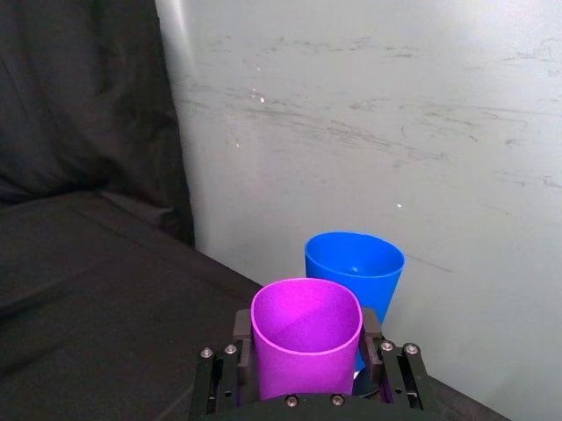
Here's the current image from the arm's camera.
Judging by eye, point column 130, row 227 is 60.5 cm from the camera.
The camera sees point column 146, row 240 at a depth of 56.7 cm.
Looking through the camera, point column 91, row 153 is about 67.8 cm away.
The depth at point column 164, row 106 is 74.5 cm.
Going straight from point column 260, row 239 to point column 146, row 240 covers 36.0 cm.
The nearer to the camera, of point column 165, row 150 and point column 353, row 74, is point column 353, row 74.
